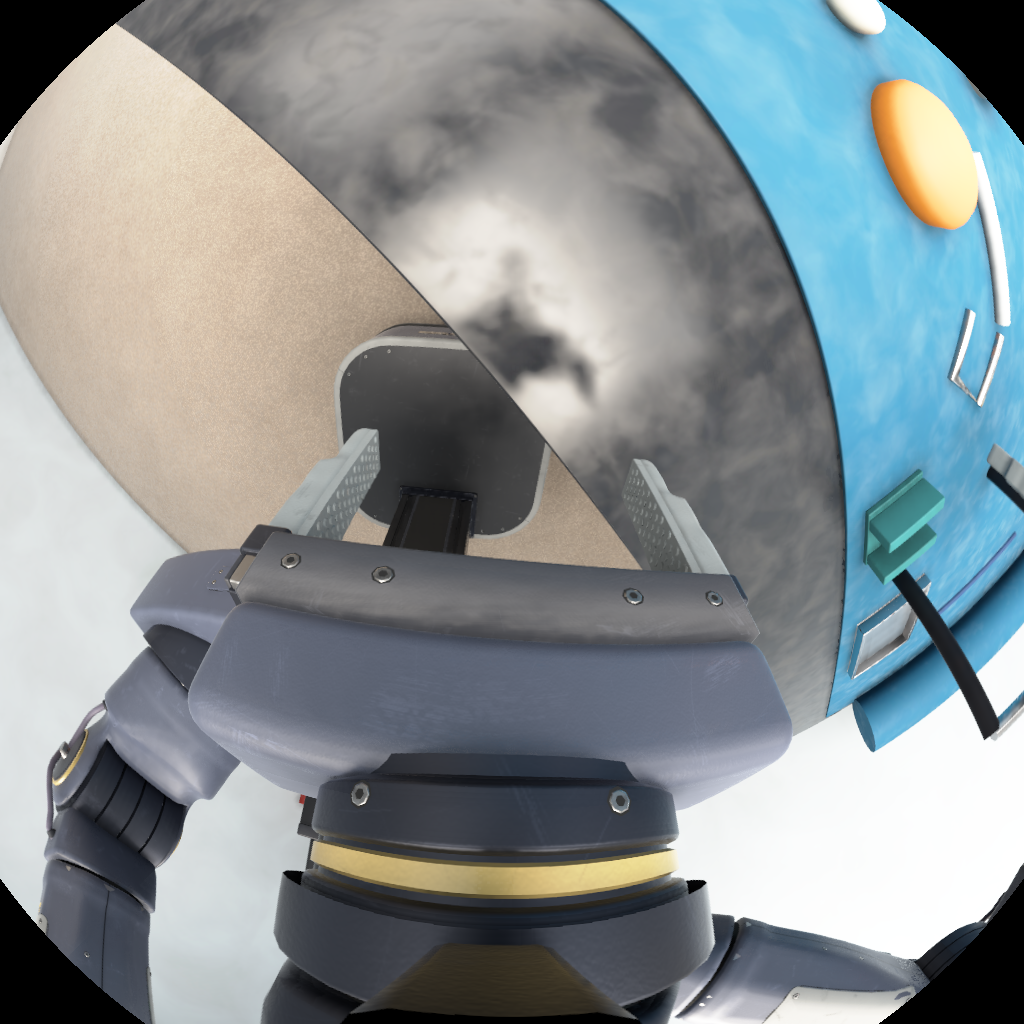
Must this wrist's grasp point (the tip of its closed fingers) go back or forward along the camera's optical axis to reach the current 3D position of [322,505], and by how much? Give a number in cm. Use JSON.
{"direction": "back", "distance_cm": 5.7}

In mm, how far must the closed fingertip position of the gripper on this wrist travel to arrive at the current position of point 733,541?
229

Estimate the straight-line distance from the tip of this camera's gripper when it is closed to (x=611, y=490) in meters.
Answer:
0.12

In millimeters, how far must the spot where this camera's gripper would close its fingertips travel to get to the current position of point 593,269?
117

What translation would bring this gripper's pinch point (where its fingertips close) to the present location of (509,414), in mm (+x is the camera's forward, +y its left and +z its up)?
(588, 2, 175)

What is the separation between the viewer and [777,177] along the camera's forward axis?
0.12 m

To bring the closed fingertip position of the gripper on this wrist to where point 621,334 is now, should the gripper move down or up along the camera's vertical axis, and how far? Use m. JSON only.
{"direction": "up", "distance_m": 0.078}

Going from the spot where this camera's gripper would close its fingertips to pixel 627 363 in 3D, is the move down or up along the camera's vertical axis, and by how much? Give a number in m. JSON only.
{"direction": "up", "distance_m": 0.064}

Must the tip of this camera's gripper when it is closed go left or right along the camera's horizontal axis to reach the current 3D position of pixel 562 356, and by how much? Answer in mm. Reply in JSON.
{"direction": "right", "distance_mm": 31}

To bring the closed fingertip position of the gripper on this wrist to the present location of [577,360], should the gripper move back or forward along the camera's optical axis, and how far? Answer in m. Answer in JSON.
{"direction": "forward", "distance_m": 0.038}

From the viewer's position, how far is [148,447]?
1.01 metres

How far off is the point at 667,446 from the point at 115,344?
5.773ft

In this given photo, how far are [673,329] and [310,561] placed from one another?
0.695 ft

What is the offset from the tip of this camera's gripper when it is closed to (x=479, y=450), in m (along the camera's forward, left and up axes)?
(0.636, 0.066, 0.109)

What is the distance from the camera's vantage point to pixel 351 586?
0.219ft

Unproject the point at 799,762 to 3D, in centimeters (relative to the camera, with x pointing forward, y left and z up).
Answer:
(76.3, -90.4, -78.8)

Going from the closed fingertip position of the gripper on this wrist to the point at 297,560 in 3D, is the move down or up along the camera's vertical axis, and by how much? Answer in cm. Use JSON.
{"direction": "down", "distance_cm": 3.2}

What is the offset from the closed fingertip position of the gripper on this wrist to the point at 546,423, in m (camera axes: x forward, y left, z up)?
(0.062, -0.024, 0.032)

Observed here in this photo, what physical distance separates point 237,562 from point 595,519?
47.07 inches

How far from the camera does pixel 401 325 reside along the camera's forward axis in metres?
0.78
